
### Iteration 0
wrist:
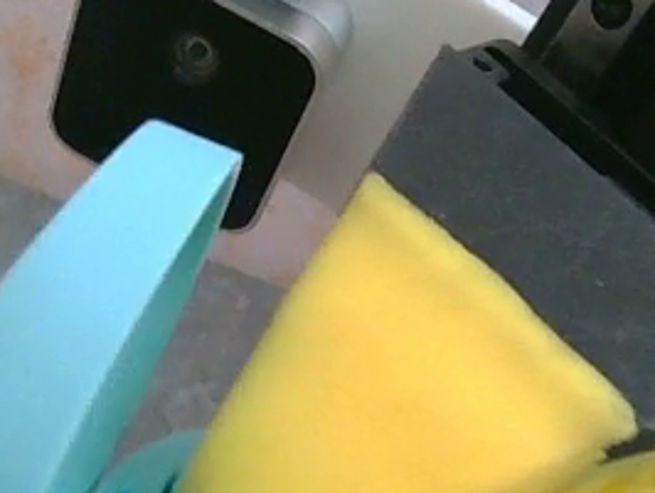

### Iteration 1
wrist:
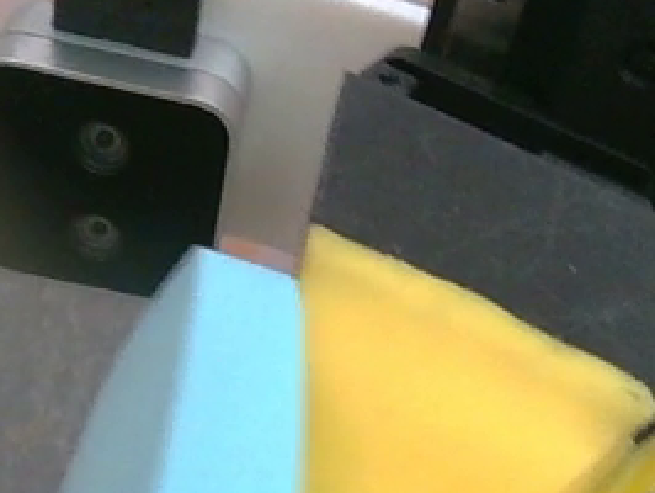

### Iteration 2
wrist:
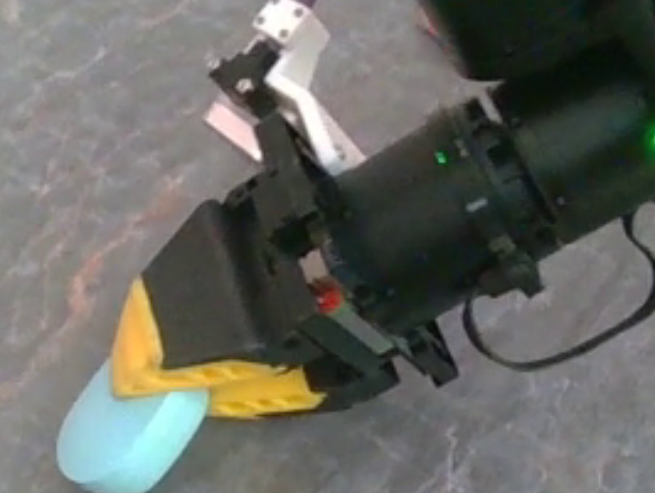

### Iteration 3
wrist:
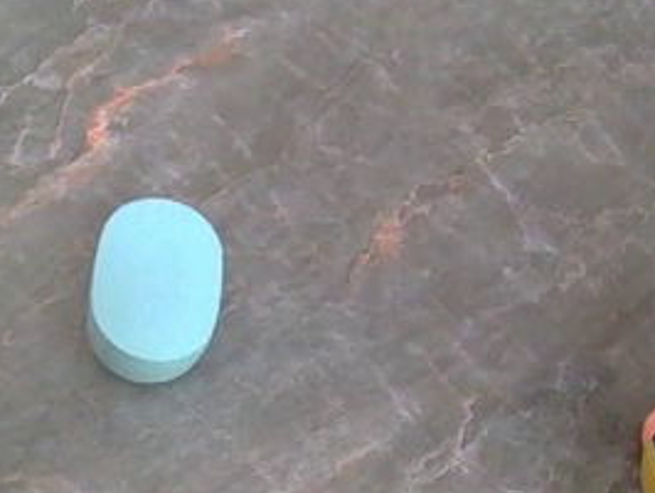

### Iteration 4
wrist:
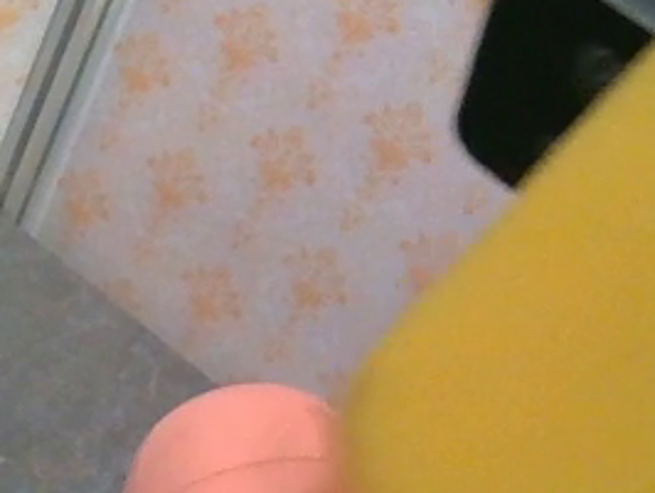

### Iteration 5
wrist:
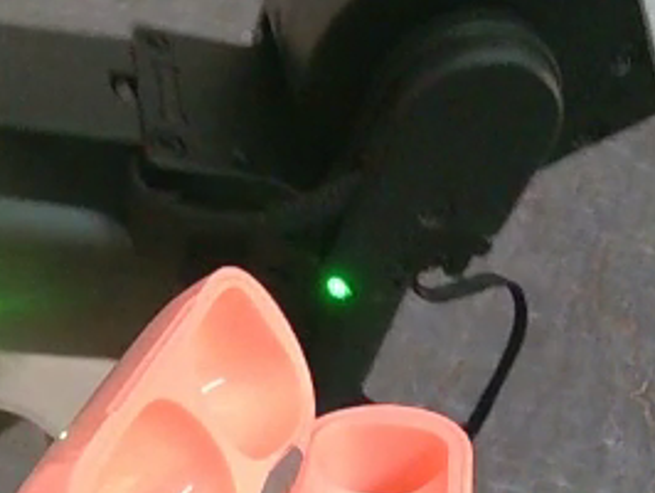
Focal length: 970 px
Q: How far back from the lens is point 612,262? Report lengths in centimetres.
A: 54.3
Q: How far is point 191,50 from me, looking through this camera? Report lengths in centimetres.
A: 21.6
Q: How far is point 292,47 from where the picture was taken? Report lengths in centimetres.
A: 18.4
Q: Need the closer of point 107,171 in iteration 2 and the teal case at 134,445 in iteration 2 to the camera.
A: teal case at 134,445 in iteration 2
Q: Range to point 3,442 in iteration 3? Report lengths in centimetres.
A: 28.6
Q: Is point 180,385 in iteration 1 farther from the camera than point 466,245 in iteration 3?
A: no
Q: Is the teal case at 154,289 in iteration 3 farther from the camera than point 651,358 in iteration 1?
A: yes
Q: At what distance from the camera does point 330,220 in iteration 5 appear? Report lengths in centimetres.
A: 18.7
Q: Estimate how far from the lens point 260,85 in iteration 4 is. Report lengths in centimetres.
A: 74.0
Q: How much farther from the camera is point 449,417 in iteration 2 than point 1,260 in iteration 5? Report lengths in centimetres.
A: 19.3
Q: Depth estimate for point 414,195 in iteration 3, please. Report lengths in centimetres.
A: 38.9
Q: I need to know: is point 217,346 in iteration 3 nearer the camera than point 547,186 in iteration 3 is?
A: yes
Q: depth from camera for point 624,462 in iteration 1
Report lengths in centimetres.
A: 8.2
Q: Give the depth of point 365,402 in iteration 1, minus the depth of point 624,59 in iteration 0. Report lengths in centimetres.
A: -5.6
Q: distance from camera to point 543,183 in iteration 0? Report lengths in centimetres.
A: 10.2
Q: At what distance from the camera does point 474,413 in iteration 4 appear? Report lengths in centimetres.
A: 5.7
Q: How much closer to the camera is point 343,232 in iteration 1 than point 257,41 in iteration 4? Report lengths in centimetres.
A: 64.9
